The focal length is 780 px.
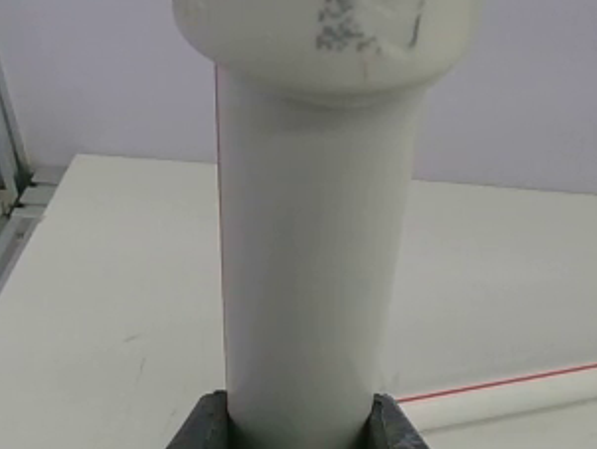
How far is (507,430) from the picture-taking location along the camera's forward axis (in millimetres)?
460

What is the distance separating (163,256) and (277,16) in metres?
0.518

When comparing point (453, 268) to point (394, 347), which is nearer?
point (394, 347)

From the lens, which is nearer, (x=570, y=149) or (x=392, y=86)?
(x=392, y=86)

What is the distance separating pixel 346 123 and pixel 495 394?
42.1 cm

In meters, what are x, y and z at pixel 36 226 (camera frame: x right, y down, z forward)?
(-0.209, 0.003, 0.626)

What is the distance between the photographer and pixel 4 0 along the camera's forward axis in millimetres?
602

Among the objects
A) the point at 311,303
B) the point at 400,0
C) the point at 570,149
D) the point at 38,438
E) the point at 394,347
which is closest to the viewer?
the point at 400,0

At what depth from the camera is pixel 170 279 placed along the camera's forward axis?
22.04 inches

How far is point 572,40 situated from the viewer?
57.2cm

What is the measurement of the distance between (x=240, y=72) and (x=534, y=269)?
1.736 ft

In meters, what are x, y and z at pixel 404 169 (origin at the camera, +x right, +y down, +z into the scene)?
(0.012, -0.006, 0.092)

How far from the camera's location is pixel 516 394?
47.0 cm

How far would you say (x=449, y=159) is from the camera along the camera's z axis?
2.113 feet

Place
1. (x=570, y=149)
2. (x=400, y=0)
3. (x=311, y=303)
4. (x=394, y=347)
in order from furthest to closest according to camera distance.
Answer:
(x=570, y=149)
(x=394, y=347)
(x=311, y=303)
(x=400, y=0)

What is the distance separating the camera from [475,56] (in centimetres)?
58.8

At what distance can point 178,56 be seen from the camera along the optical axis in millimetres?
616

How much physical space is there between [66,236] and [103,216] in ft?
0.114

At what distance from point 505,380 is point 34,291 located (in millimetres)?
329

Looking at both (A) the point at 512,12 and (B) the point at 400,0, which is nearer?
(B) the point at 400,0

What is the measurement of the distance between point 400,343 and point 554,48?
0.805 ft

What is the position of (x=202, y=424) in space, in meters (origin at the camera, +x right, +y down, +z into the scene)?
(-0.016, 0.032, 0.124)

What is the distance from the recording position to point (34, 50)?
24.62 inches
